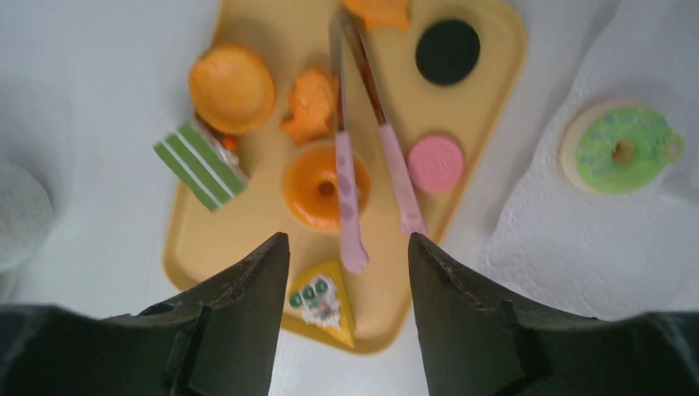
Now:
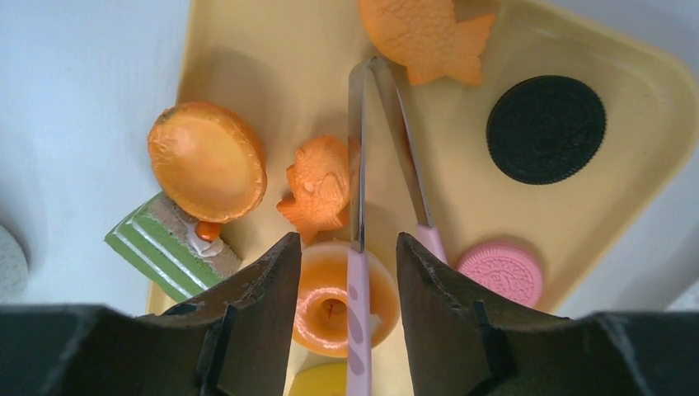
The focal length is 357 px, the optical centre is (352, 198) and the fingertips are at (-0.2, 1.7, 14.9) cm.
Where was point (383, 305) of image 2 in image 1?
[361, 181]
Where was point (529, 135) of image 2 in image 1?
[439, 54]
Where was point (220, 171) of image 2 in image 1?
[240, 97]
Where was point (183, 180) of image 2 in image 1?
[213, 104]
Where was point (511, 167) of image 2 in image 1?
[431, 75]
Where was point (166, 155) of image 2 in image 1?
[201, 87]
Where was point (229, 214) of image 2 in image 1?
[248, 125]
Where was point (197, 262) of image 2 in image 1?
[222, 167]
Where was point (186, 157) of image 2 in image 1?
[216, 88]
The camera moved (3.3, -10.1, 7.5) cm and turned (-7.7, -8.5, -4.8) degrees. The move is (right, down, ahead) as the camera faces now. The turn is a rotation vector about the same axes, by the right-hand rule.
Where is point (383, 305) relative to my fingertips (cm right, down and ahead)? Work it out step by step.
In image 1: (361, 181)
Lens distortion: small
Corrected for the turn = (361, 181) rotated by (7.7, 8.5, 4.8) degrees = (419, 135)
Parallax in y = 135 − 305 = -170 px
Pixels from centre = 135 − 198 = -63 px
Depth = (focal length × move down − pixels from centre × move ahead) / parallax = (357 × (-10.1) − (-63) × 7.5) / (-170) = (-3605.7 − (-472.5)) / (-170) = -3133.2 / (-170) = 18.4 cm
Right of the camera = (x − centre x) × depth / focal length = (383 − 352) × 18.4 / 357 = 1.6 cm
Down from the camera = (y − centre y) × depth / focal length = (305 − 198) × 18.4 / 357 = 5.5 cm
From the fingertips = (right, down, depth) − fingertips = (1.6, 5.5, 18.4) − (-0.2, 1.7, 14.9) = (1.8, 3.8, 3.5) cm
Between the fingers? no
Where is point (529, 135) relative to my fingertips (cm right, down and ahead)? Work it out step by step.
In image 1: (439, 54)
Lens distortion: small
Corrected for the turn = (439, 54) rotated by (7.7, 8.5, 4.8) degrees = (522, -4)
Parallax in y = -4 − 135 = -139 px
Pixels from centre = -4 − 198 = -202 px
Depth = (focal length × move down − pixels from centre × move ahead) / parallax = (357 × (-10.1) − (-202) × 7.5) / (-139) = (-3605.7 − (-1515)) / (-139) = -2090.7 / (-139) = 15.0 cm
Right of the camera = (x − centre x) × depth / focal length = (529 − 352) × 15.0 / 357 = 7.4 cm
Down from the camera = (y − centre y) × depth / focal length = (135 − 198) × 15.0 / 357 = -2.6 cm
From the fingertips = (right, down, depth) − fingertips = (7.4, -2.6, 15.0) − (-0.2, 1.7, 14.9) = (7.6, -4.3, 0.1) cm
Between the fingers? no
